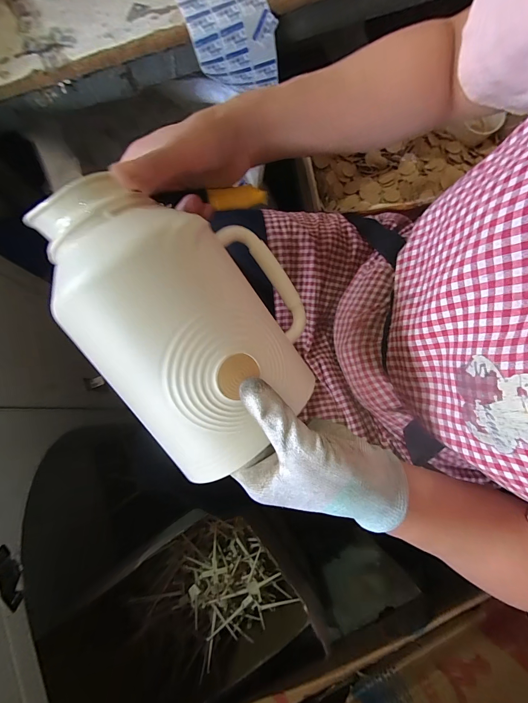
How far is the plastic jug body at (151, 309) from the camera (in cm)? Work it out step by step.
Edge pixels: (55, 191), (269, 445)
True size ≈ 26.4 cm
Size in the image = sqrt((269 - 55)^2 + (445 - 191)^2) = 332 px
Focal length ≈ 310 px
Depth = focal length * true size / size in the image = 310 * 26.4 / 332 = 24.7 cm
